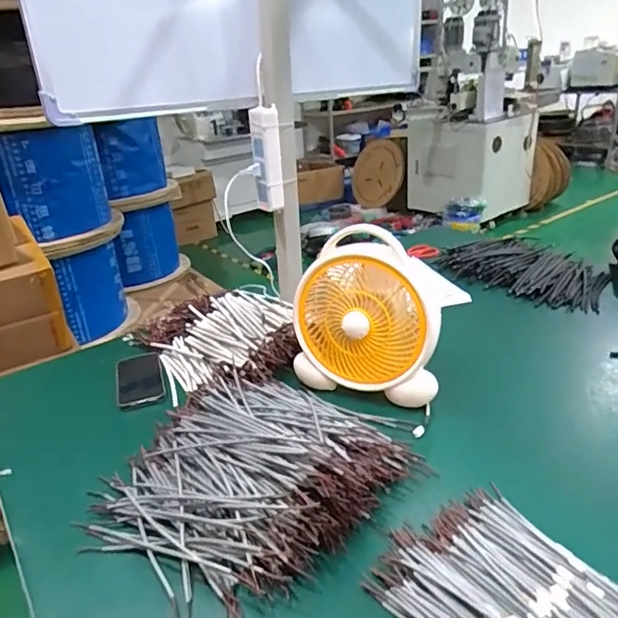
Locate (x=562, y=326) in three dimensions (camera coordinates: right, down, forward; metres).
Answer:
(0.458, 0.031, 0.927)

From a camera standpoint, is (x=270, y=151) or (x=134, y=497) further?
(x=270, y=151)

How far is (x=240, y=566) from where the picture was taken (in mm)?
498

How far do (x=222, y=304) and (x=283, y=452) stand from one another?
17.09 inches

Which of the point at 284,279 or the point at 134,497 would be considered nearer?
the point at 134,497

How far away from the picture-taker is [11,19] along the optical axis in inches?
87.62

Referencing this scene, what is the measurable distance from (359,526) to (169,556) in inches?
7.94

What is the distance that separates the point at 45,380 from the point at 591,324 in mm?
982

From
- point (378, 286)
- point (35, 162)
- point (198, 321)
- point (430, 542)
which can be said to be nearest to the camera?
point (430, 542)

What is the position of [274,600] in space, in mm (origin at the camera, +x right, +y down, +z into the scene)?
(-33, 277, 486)

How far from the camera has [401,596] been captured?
473mm

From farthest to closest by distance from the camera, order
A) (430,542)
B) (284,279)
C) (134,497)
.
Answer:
(284,279)
(134,497)
(430,542)

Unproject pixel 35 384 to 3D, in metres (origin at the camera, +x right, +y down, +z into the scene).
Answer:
(-0.480, 0.132, 0.896)

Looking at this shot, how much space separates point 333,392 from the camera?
2.589 feet

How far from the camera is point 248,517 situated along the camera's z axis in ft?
1.700

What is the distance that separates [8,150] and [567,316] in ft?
6.941

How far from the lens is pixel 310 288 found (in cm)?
75.7

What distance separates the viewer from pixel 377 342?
2.379ft

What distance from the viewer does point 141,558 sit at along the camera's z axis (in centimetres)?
54.3

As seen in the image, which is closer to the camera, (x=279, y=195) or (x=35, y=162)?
(x=279, y=195)

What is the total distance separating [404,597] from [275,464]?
17.9cm

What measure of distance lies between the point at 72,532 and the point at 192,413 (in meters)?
0.187

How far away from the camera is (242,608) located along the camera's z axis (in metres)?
0.482
